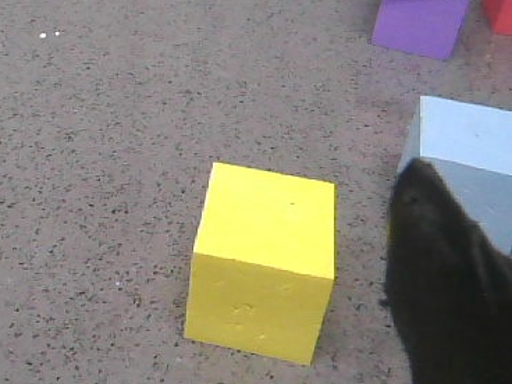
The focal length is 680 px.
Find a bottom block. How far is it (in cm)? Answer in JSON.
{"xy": [419, 20], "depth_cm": 53.1}
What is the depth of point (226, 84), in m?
0.50
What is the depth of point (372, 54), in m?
0.55
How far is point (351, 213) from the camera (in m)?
0.40
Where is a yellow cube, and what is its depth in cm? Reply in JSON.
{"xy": [262, 284], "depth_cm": 29.4}
